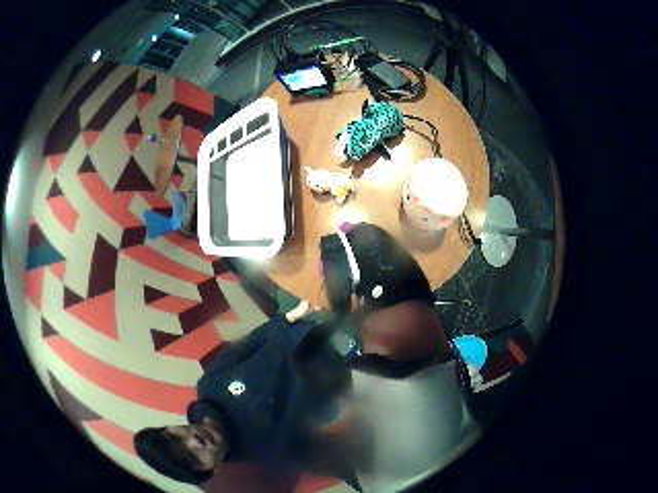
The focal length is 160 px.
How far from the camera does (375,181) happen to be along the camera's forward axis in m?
0.304

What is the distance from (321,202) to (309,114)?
25.0cm

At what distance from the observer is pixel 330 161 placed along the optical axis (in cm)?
34.7

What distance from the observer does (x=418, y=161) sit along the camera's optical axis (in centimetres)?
25.4

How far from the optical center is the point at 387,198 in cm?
29.6

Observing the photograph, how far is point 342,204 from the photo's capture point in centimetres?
34.5

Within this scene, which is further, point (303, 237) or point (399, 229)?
point (303, 237)

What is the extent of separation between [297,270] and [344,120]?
1.306ft

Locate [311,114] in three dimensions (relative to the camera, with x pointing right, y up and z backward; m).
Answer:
(0.052, 0.325, -0.358)

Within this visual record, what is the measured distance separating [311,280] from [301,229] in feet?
0.440

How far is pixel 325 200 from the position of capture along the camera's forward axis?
36.1cm

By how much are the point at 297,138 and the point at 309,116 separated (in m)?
0.073

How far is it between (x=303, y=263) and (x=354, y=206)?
0.188m

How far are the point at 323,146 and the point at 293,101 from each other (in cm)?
19.6

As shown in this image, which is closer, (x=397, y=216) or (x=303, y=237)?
(x=397, y=216)

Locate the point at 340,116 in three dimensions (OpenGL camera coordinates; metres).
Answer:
(0.118, 0.294, -0.323)

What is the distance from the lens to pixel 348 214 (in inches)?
13.36

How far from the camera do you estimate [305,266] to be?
400 mm

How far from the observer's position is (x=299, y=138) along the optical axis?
1.249ft

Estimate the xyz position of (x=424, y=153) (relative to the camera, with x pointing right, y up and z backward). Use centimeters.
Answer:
(27.7, 17.3, -24.5)
